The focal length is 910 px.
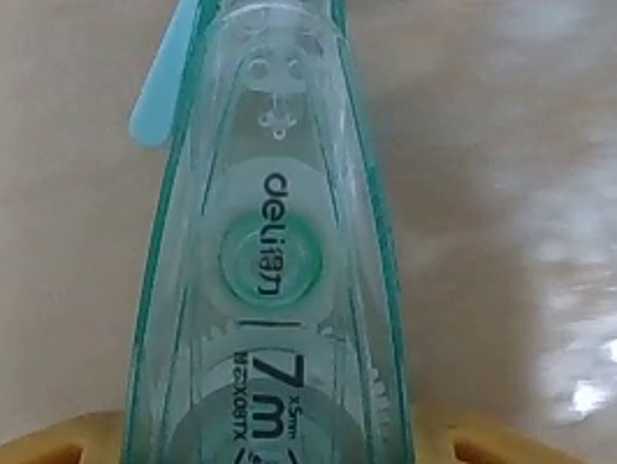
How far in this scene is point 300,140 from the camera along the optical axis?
80 mm

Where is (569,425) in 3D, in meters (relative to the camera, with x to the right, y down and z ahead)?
(0.027, 0.020, 0.099)

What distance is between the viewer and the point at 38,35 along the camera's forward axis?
3.54 inches

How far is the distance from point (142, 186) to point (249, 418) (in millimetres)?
29

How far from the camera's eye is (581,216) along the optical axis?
0.306 ft

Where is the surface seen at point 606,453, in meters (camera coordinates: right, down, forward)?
(0.032, 0.023, 0.100)

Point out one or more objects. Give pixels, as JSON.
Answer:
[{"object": "teal see-through correction tape", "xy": [267, 342]}]

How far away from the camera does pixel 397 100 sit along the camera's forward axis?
9.0 centimetres

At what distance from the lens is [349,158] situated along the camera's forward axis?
80 millimetres

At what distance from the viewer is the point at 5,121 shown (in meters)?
0.092

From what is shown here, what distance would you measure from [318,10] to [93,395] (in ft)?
0.159

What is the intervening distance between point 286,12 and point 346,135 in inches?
0.50

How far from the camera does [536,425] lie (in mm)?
100

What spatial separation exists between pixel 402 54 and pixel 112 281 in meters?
0.038

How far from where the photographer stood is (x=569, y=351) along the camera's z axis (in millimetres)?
97
